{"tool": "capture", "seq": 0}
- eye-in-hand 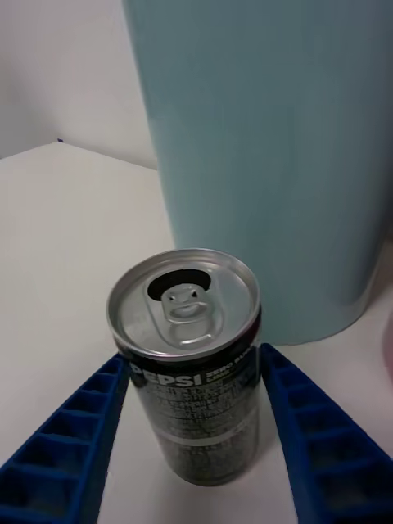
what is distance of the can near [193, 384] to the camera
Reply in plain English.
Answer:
Its depth is about 0.100 metres.
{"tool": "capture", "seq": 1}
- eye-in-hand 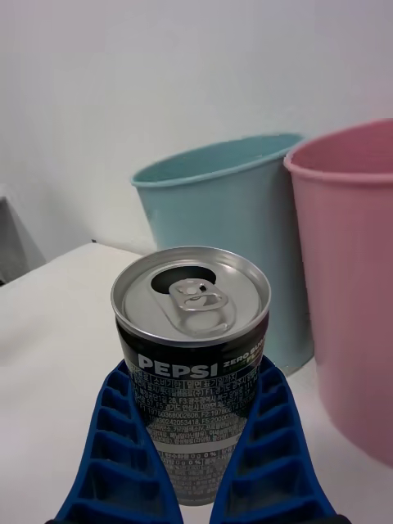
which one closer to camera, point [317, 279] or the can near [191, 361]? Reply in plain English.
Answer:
Looks like the can near [191, 361].
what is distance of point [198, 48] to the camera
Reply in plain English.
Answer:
That's 0.372 metres.
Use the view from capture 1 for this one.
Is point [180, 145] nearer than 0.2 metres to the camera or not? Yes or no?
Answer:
No.
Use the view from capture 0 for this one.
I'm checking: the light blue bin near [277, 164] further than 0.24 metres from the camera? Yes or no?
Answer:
No.
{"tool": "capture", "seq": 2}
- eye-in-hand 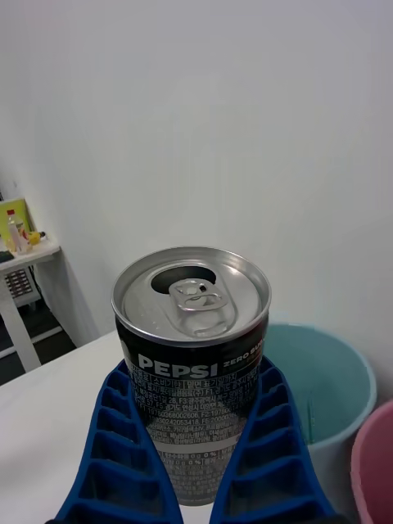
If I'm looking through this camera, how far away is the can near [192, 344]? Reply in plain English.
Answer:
Close to 0.091 metres.
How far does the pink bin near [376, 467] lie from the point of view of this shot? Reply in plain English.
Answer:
The depth is 0.227 metres.
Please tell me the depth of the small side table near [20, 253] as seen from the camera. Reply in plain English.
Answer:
About 1.503 metres from the camera.
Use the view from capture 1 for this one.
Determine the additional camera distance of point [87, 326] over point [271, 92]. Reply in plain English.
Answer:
Approximately 0.173 metres.
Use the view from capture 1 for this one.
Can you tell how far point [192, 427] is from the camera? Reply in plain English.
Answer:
I'd estimate 0.106 metres.
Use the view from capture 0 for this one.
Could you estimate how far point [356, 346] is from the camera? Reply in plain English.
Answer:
Looks like 0.203 metres.
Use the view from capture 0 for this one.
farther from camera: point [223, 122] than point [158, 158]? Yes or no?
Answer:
No.
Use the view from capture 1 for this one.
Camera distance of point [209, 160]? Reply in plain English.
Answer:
Around 0.369 metres.
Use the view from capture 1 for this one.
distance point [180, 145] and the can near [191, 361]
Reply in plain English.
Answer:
~0.427 metres
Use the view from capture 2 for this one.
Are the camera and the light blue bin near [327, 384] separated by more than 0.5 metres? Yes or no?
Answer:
No.
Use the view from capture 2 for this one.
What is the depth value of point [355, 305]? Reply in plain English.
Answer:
It's roughly 0.311 metres from the lens.
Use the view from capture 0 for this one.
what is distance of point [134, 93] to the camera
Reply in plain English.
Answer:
I'd say 0.436 metres.
